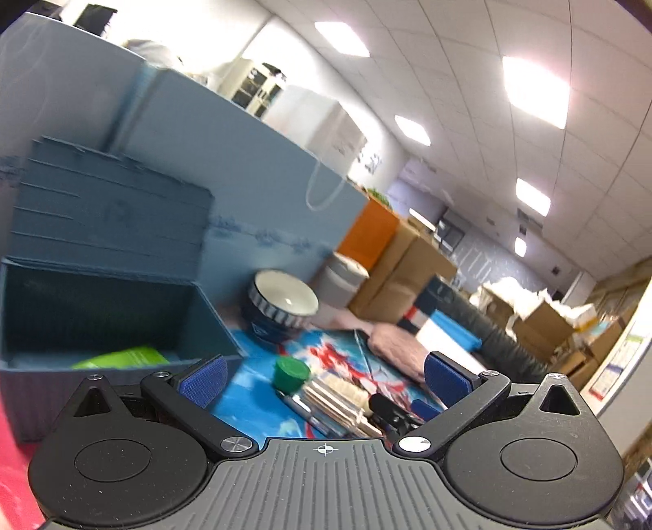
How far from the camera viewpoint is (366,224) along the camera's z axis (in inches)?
27.41

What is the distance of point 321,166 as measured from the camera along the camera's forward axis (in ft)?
1.410

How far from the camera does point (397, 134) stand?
5.281m

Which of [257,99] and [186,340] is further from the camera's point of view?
[257,99]

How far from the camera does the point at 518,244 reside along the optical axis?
528.5cm

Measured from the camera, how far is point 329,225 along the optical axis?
1.795 ft

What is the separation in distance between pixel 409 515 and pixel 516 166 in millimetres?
4237

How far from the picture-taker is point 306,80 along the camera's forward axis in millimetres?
3755

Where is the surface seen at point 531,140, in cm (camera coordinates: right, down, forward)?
(210.0, -145.7, 235.8)

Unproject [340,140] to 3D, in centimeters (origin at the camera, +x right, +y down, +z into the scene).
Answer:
(2.2, -22.6, 45.2)

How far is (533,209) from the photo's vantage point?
3.936 metres

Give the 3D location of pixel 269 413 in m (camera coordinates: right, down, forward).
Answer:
(-0.070, 0.158, 0.337)

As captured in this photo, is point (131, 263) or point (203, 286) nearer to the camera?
point (131, 263)

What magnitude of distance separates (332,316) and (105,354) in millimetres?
455

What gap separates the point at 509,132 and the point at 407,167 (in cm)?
347.0

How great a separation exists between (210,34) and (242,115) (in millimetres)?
3747

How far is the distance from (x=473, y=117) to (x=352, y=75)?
2.027m

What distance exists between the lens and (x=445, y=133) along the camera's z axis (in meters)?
3.882

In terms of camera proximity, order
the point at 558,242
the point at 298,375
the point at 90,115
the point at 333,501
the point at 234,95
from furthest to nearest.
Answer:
the point at 558,242 > the point at 234,95 > the point at 298,375 > the point at 90,115 > the point at 333,501

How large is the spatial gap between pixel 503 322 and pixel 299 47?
164.83 inches

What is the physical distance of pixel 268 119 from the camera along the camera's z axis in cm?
42.9

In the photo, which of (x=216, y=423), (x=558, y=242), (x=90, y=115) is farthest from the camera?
(x=558, y=242)
